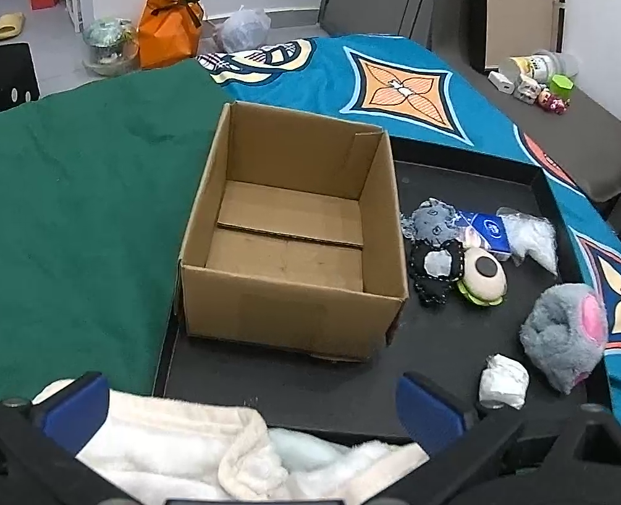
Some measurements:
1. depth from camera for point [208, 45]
140.7 centimetres
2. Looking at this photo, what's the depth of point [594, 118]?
83.5 centimetres
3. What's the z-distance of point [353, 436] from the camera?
31.7 centimetres
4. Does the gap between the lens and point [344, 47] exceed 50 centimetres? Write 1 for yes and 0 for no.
1
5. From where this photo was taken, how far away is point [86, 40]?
117.9 centimetres
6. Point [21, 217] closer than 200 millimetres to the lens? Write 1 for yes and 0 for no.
0
